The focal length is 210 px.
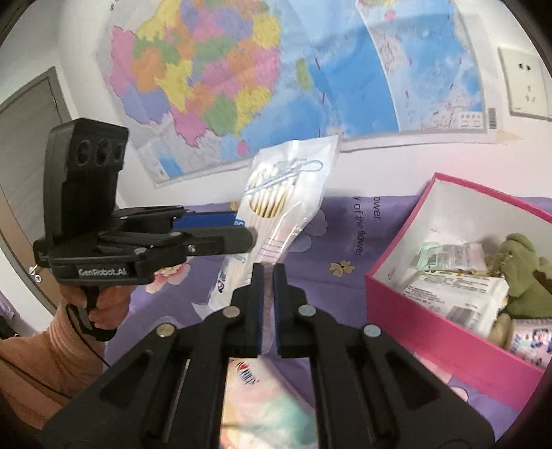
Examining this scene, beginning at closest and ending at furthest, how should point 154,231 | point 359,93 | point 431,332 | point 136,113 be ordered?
point 431,332
point 154,231
point 359,93
point 136,113

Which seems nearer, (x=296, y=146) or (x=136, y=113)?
(x=296, y=146)

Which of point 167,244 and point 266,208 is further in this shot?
point 266,208

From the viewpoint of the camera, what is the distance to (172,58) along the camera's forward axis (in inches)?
12.32

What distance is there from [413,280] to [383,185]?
0.489ft

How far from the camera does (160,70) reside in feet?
1.140

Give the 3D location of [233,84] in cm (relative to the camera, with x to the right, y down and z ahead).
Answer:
(-5.6, -21.8, 30.0)

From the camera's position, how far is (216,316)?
72 millimetres

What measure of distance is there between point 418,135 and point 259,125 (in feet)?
0.805

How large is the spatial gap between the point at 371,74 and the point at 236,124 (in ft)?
0.798

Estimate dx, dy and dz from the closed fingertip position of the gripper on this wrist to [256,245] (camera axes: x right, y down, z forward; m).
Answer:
(-0.008, -0.018, 0.008)

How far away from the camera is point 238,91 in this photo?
0.304 m

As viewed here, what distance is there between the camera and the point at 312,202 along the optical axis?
0.120 m

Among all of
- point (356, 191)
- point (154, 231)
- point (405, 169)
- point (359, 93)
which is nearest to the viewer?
point (154, 231)

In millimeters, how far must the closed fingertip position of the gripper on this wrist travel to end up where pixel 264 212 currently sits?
39

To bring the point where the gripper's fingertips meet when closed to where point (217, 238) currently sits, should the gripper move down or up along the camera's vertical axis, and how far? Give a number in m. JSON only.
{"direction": "up", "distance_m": 0.023}

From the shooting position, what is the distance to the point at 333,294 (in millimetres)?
257

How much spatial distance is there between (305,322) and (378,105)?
0.261 metres

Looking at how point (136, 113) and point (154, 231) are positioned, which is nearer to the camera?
point (154, 231)

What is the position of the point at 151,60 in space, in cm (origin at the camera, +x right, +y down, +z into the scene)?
(-26.9, -36.2, 33.7)

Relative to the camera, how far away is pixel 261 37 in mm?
222

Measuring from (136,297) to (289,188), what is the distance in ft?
1.677

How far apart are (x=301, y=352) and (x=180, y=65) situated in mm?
470

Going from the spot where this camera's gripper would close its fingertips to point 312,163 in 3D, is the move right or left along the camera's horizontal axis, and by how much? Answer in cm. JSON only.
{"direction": "right", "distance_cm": 2.6}

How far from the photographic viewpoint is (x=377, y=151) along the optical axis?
25.4 centimetres

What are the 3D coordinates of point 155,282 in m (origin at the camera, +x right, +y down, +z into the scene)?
(-0.277, 0.164, 0.456)

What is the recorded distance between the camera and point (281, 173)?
0.135 meters
